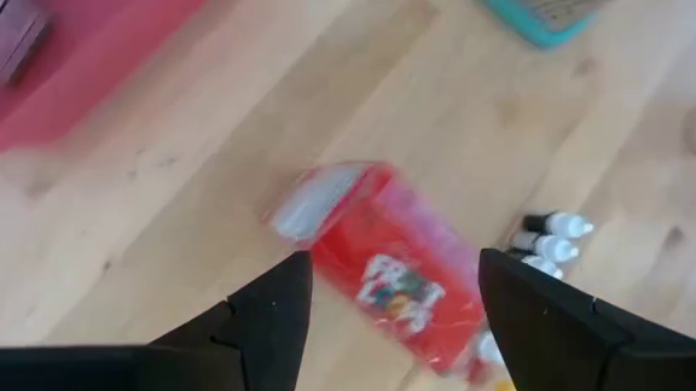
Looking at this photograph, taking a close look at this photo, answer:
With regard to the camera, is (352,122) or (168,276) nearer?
(168,276)

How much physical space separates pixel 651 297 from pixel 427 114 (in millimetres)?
264

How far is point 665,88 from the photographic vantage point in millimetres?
333

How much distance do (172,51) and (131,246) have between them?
10.9 centimetres

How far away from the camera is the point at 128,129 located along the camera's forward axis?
0.211 meters

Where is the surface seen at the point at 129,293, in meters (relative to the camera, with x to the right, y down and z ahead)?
(-0.117, 0.053, 0.212)

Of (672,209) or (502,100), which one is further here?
(672,209)

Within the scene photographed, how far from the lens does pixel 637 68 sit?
0.323 metres

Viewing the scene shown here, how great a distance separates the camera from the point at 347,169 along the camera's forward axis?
0.141 m

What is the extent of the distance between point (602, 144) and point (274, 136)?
0.263 metres

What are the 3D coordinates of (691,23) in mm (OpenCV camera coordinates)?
(311, -156, 342)

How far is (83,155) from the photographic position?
0.205 m

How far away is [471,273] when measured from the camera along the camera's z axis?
135mm

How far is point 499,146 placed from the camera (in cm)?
28.2

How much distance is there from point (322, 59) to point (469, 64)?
0.107m

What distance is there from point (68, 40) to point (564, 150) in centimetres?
33.2

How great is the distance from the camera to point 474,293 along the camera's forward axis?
134mm

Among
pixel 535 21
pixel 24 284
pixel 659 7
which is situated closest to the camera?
pixel 24 284

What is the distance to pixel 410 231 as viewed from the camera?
127mm

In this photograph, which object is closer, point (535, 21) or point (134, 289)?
point (134, 289)

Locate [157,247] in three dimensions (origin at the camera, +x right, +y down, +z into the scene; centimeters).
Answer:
(-10.4, 2.9, 21.6)

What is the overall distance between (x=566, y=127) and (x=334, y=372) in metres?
0.250

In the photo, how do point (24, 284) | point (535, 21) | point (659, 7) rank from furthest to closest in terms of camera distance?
point (659, 7), point (535, 21), point (24, 284)
